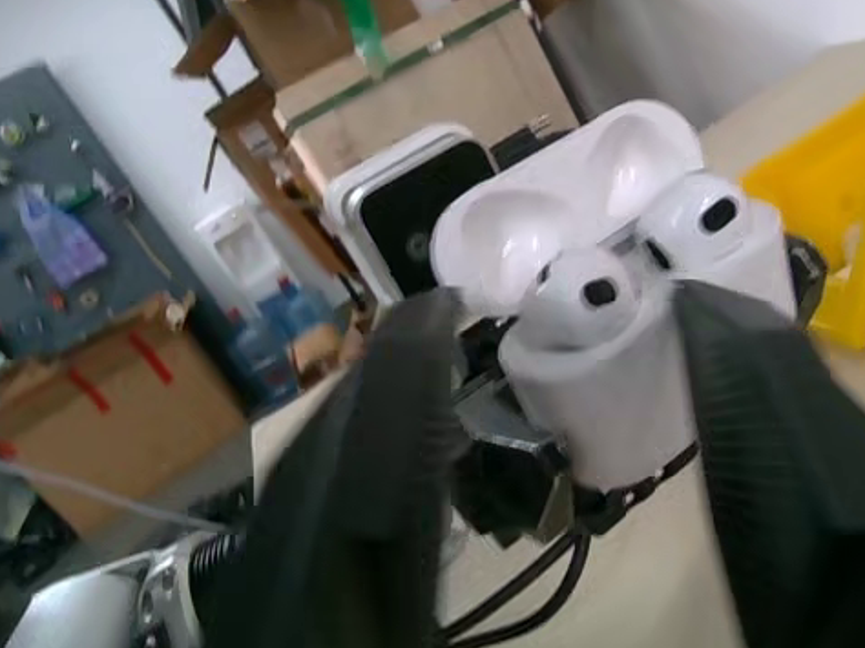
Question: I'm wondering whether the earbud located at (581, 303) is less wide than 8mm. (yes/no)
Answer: No

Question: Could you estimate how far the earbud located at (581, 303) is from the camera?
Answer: 0.109m

